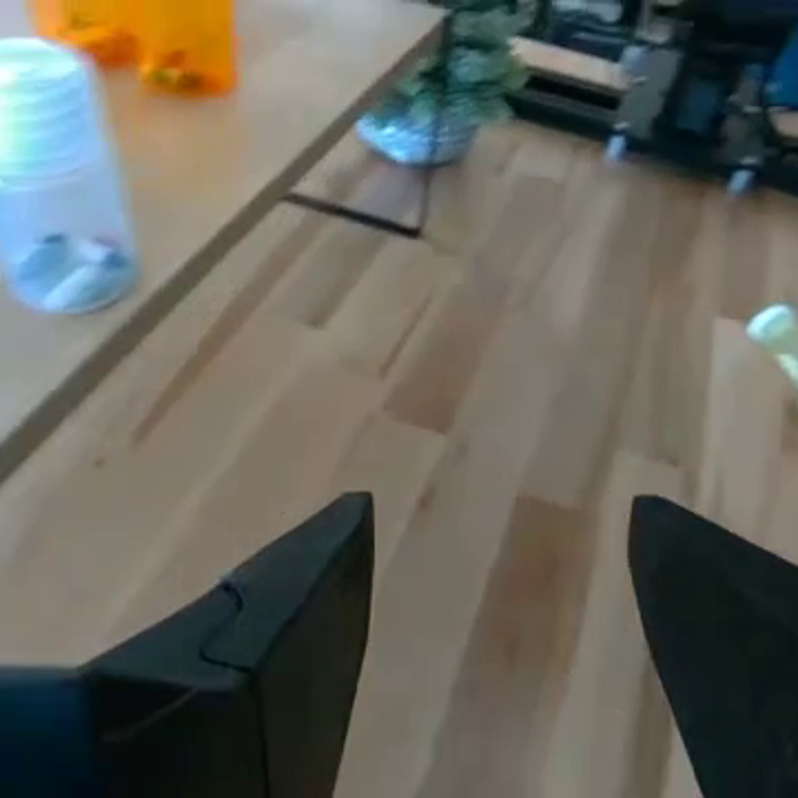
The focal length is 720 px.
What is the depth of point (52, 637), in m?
0.276
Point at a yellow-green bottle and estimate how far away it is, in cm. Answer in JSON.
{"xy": [779, 331], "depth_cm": 44.7}
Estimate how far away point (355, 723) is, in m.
0.270
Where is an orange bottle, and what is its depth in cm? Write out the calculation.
Location: (187, 36)
Edge pixels: (140, 47), (236, 47)
Size in pixels = 236 - 140 = 96 px
Real size ≈ 3.7 cm
Distance from the camera = focal length * real size / size in pixels = 720 * 3.7 / 96 = 27.8 cm
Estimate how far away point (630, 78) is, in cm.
68.3
